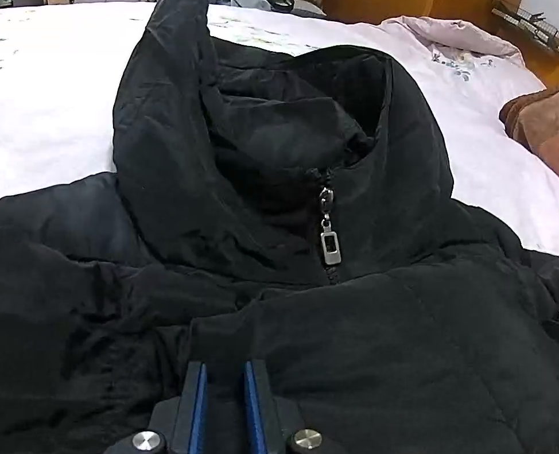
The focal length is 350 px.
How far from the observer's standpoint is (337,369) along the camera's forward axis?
0.131 meters

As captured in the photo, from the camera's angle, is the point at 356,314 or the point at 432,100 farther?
the point at 432,100

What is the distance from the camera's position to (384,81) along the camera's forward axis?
29.2 centimetres

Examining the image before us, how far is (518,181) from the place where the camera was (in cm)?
46.1

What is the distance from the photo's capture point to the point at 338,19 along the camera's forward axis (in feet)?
5.120

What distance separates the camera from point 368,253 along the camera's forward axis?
0.640ft

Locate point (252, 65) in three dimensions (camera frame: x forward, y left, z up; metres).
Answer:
(0.356, 0.022, 0.174)

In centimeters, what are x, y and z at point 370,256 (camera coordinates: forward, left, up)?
(19.5, -5.1, -1.5)

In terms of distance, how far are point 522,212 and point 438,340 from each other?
1.094 ft

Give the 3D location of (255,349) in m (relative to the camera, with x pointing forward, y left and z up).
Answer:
(0.128, 0.008, -0.046)

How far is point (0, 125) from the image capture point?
0.220 meters

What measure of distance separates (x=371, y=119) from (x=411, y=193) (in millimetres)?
84

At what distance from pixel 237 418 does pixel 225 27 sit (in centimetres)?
69.2

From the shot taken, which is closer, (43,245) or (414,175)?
(43,245)

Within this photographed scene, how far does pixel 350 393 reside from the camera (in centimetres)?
12.5

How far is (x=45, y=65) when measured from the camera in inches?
12.85

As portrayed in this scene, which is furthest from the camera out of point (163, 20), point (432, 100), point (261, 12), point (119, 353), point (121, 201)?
point (261, 12)

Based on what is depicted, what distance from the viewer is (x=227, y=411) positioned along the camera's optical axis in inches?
4.08

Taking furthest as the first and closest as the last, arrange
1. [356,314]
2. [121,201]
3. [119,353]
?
[121,201], [356,314], [119,353]

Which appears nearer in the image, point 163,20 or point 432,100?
point 163,20

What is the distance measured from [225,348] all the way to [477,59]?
3.961ft

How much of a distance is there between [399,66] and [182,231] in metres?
0.261

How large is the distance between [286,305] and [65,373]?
3.63 inches
